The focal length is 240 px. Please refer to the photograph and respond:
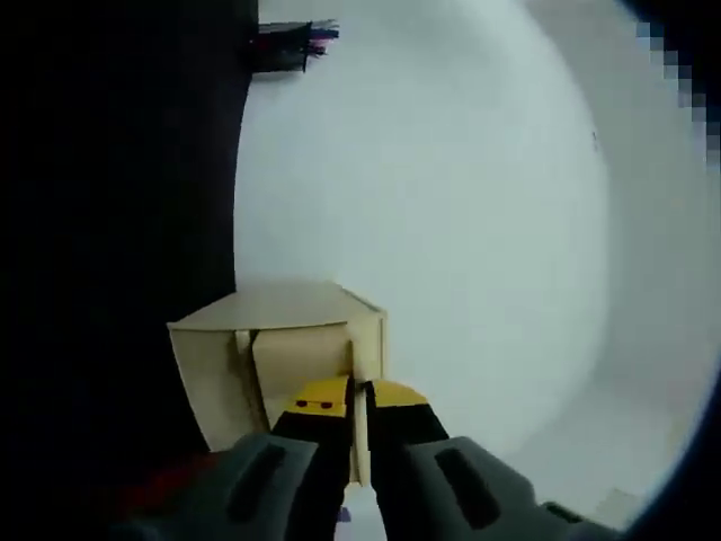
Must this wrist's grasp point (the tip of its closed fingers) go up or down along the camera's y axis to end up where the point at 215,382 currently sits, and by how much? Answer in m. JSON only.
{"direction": "down", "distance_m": 0.021}

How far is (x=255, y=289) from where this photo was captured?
31.6 centimetres

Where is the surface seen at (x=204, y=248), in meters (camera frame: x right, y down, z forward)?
(-0.155, -0.022, 0.193)

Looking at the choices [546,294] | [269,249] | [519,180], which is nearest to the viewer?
[269,249]

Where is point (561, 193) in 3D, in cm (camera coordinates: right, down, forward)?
(60.1, -23.8, 50.9)

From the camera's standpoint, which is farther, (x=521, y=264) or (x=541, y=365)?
(x=541, y=365)

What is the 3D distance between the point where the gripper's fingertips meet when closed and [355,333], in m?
0.017

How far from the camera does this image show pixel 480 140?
0.406m

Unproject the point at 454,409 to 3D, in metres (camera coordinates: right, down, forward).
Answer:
(0.202, 0.310, 0.442)

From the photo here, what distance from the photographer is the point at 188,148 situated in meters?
0.134

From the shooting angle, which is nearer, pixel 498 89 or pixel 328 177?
pixel 328 177

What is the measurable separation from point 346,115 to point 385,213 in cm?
17.9

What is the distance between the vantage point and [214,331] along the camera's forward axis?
118mm

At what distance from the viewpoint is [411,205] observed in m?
0.371

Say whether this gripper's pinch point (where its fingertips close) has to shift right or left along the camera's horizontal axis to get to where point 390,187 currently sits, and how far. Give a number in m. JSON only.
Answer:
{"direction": "right", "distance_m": 0.044}

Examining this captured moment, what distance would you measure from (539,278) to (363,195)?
48.4cm

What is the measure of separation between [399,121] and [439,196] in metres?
0.153

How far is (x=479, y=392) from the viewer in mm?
459

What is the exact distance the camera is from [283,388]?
115 millimetres

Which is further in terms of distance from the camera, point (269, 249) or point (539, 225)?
point (539, 225)

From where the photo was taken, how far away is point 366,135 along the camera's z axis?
1.119ft

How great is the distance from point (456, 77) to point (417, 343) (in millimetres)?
587

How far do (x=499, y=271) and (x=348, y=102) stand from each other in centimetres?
43.3

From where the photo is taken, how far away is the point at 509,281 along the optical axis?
1.480 feet

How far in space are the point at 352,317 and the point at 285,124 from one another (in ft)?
1.065

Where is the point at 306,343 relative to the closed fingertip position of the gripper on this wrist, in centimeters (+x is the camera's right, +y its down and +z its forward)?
(-2.7, -1.4, -0.8)

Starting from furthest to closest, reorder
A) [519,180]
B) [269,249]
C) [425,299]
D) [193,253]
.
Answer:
1. [519,180]
2. [425,299]
3. [269,249]
4. [193,253]
